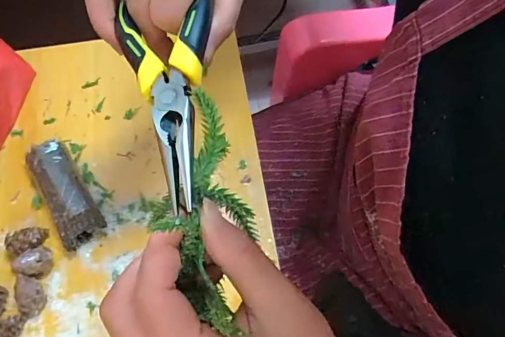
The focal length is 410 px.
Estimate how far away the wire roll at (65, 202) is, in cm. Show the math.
Endpoints: (42, 143), (87, 240)
Actual size ≈ 10.2 cm
Size in pixels = √((87 − 42)² + (240 − 143)²) = 107 px
Distance from the camera = focal length × actual size / size in pixels = 410 × 10.2 / 107 = 39.1 cm
